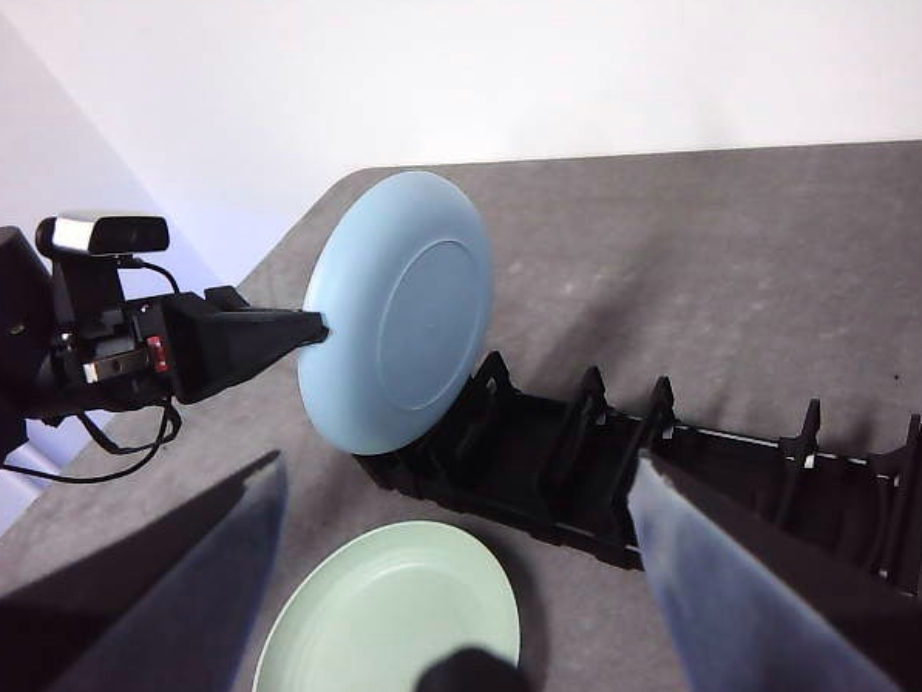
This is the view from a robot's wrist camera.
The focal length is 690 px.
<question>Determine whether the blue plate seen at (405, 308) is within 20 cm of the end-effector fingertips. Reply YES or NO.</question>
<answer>NO</answer>
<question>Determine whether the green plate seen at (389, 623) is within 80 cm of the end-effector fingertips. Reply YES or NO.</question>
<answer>YES</answer>
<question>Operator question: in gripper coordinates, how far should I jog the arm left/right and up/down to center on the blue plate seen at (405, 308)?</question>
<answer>3.4 cm left, then 6.9 cm down</answer>
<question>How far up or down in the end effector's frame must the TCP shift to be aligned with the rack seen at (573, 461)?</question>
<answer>20.8 cm down</answer>
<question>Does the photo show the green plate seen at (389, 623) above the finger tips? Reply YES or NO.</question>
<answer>NO</answer>
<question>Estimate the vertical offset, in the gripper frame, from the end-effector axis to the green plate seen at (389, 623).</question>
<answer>31.3 cm down</answer>
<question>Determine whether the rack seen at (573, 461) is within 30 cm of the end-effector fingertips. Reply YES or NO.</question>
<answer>NO</answer>
